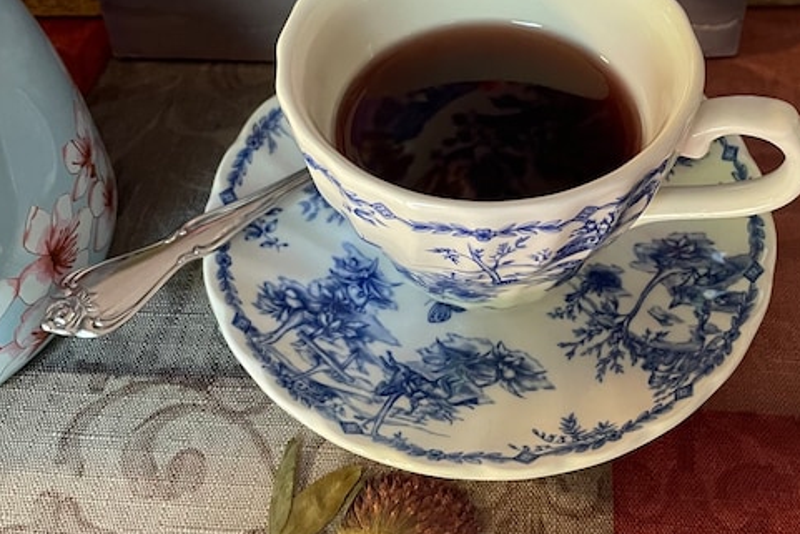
- wondering how long the saucer near (x=484, y=358) is
In inches, please. Roughly is fine. Just the number.
= 5
- How far off is the blue toile teacup near (x=431, y=115) from whoever took this picture? In inches, please. Roughly is fine. Just the number.
= 16
